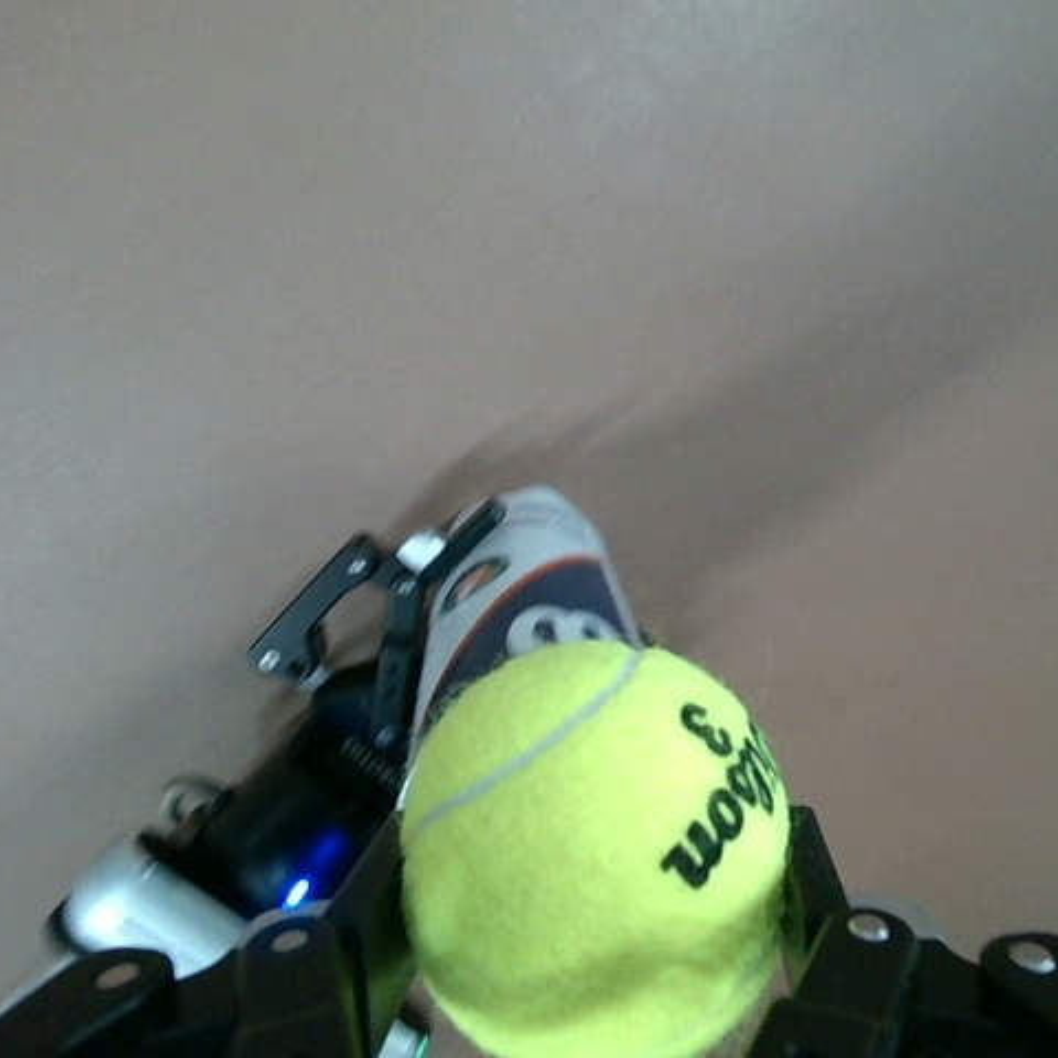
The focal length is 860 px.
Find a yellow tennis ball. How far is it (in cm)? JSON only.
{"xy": [596, 814], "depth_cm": 12.2}
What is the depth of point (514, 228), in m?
0.366
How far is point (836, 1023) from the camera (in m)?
0.088
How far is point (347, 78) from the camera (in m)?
0.337
